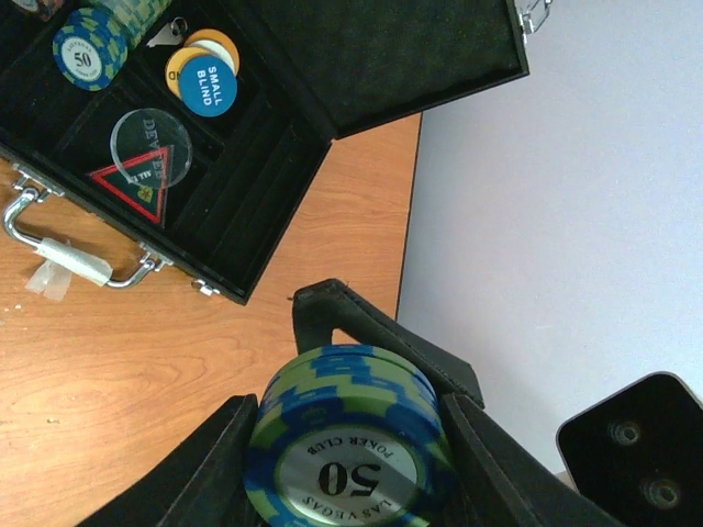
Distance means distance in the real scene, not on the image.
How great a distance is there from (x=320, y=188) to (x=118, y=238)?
0.789ft

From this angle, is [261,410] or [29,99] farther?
[29,99]

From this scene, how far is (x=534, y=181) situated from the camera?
0.629 meters

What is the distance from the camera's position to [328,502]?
0.082m

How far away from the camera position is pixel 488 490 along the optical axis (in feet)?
0.208

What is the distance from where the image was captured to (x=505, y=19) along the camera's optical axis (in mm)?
348

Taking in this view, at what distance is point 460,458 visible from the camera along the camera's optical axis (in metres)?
0.077

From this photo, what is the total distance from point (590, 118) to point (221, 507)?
2.194 feet

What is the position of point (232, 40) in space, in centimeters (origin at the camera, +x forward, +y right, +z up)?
(36.8, -9.9, 19.5)

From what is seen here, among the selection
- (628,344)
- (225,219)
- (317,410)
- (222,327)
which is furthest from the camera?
(628,344)

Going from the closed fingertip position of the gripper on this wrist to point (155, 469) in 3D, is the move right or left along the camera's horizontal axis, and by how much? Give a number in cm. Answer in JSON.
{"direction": "left", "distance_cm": 2.8}

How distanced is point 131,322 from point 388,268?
384mm

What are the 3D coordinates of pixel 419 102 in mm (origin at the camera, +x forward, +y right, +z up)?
(430, 72, 164)

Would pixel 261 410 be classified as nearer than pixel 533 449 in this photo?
Yes

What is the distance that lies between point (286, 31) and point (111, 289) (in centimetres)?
26.9

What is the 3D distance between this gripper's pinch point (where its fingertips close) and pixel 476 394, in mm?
72

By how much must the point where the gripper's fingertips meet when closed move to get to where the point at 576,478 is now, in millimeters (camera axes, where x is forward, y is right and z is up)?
(39, 71, -33)

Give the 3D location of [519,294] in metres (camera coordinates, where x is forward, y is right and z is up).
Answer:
(0.642, 0.257, -0.043)

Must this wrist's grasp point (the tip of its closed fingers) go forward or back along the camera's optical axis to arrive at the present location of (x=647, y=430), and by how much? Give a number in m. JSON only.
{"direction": "forward", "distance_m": 0.030}

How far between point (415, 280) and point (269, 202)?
1.260 ft

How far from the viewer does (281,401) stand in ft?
0.263

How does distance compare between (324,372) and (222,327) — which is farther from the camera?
(222,327)

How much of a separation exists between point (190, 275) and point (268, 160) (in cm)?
13.6

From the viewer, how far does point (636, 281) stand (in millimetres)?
549

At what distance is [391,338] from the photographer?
0.130 metres

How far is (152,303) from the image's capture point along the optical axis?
374 millimetres

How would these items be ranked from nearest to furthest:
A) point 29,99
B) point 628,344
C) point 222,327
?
point 29,99
point 222,327
point 628,344
